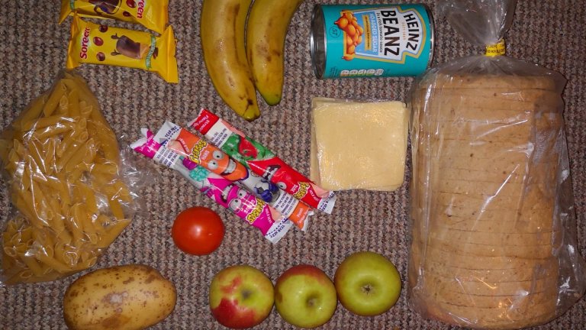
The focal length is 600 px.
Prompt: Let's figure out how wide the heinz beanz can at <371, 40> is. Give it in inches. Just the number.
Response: 2.5

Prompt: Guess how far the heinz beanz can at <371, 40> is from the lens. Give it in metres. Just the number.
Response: 0.541

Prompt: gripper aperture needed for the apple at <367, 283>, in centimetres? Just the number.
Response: 6.3

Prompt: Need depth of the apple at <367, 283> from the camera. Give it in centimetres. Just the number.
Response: 56.5

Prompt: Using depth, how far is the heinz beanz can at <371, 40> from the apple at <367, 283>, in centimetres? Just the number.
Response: 22.6

